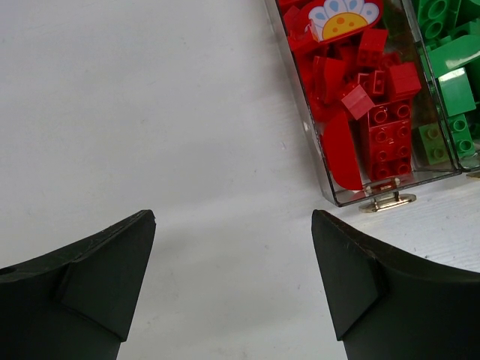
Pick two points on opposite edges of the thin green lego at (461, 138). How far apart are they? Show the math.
Physical span ~ 3.1 cm
Edges: (455, 116), (467, 155)
Span in the image = sqrt((467 - 455)**2 + (155 - 116)**2) = 41 px
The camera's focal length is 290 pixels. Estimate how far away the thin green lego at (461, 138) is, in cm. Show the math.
Depth = focal length * physical span / span in the image = 290 * 3.1 / 41 = 21.9 cm
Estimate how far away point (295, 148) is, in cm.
25.9
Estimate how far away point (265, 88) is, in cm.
26.1
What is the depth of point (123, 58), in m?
0.278
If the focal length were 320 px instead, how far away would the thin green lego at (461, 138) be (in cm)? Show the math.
Depth = focal length * physical span / span in the image = 320 * 3.1 / 41 = 24.2 cm
